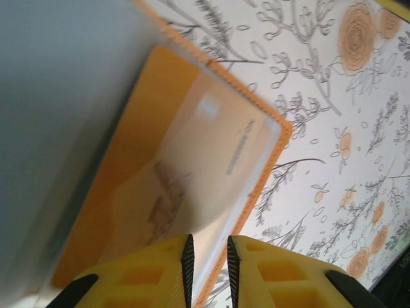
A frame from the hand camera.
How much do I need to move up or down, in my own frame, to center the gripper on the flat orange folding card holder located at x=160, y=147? 36 millimeters up
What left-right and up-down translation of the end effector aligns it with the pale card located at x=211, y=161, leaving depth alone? 0 millimeters left, 26 millimeters up
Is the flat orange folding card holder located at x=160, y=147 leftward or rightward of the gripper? left
